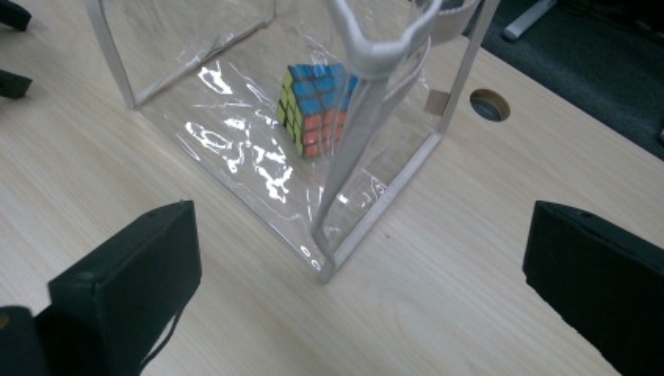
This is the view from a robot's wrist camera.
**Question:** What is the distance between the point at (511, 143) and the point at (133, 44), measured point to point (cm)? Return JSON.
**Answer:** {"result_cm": 41.8}

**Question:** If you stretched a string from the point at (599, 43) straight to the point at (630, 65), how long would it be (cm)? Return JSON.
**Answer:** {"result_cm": 16.8}

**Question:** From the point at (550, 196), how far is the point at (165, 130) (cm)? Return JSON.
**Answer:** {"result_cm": 38.4}

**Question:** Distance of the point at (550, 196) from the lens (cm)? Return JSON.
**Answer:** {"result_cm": 34.5}

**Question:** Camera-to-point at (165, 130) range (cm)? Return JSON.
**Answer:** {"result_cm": 31.3}

